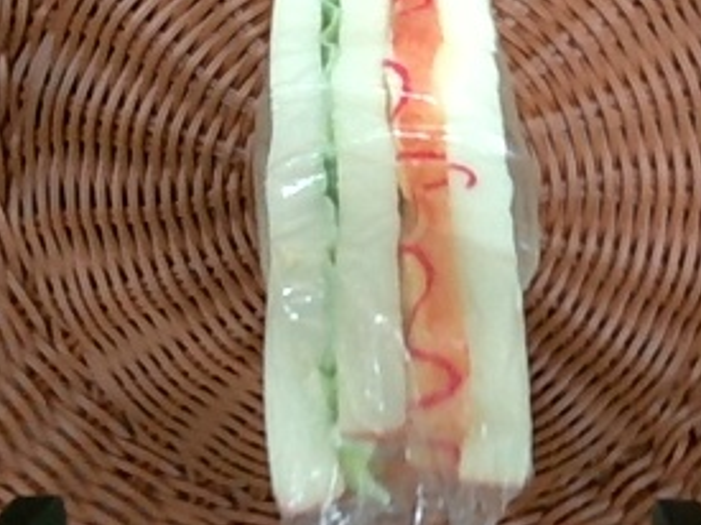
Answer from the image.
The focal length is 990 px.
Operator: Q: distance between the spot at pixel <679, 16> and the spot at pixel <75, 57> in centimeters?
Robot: 16.8 cm
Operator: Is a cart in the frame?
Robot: no
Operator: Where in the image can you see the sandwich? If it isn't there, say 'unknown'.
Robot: <388, 225>
